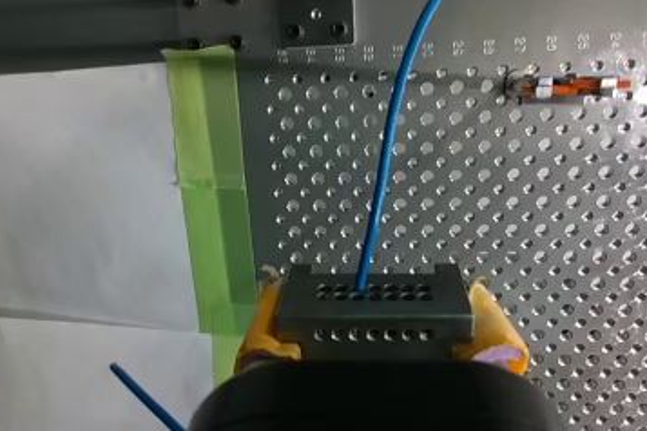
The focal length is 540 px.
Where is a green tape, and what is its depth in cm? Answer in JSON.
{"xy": [200, 69], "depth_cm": 38.7}
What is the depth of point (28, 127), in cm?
41.6
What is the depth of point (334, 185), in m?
0.397
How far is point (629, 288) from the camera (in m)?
0.392
